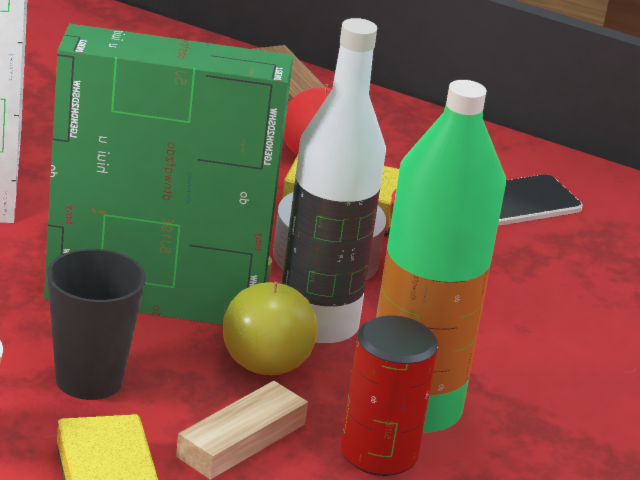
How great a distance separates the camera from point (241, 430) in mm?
1698

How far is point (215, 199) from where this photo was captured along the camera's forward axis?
1802 mm

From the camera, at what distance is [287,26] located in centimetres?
237.9

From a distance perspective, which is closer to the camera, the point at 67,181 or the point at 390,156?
the point at 67,181

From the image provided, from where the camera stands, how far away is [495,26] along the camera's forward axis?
2.26 m

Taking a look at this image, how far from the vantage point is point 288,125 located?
83.34 inches

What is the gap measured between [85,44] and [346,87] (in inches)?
8.90

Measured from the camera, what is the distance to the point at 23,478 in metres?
1.65

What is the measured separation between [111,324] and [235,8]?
78.1 centimetres

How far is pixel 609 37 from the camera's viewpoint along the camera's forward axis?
2.21 m

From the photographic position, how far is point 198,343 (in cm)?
184.0

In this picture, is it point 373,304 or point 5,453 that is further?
point 373,304

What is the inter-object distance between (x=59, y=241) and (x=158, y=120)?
15.8cm

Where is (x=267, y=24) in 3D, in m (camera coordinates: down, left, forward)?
(-0.251, 0.061, 2.390)

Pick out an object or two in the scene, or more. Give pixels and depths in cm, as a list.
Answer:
- bottle (446,242): 166.5 cm
- cup (93,324): 169.7 cm

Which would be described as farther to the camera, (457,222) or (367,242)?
(367,242)

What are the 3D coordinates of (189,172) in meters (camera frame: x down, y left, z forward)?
(-0.059, 0.114, 1.790)

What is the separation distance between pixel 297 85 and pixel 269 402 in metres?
0.56
